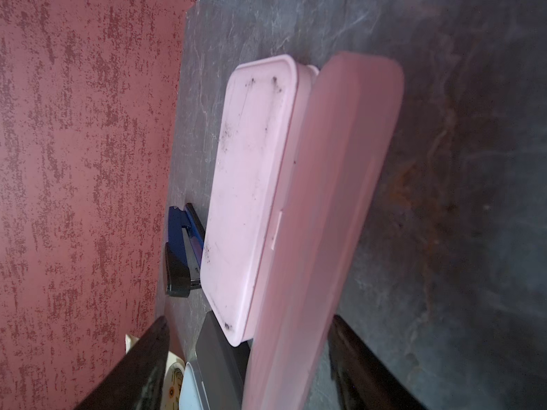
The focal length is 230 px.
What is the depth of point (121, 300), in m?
0.602
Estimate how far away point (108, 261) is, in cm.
54.6
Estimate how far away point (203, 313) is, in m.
0.319
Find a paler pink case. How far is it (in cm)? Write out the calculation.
Position in the image: (250, 175)
Opposite edges: (214, 312), (278, 55)
Span in the image = sqrt((278 - 214)**2 + (312 - 55)**2) = 265 px
Physical span ~ 19.4 cm
Distance from the camera = focal length * physical span / span in the image = 230 * 19.4 / 265 = 16.8 cm
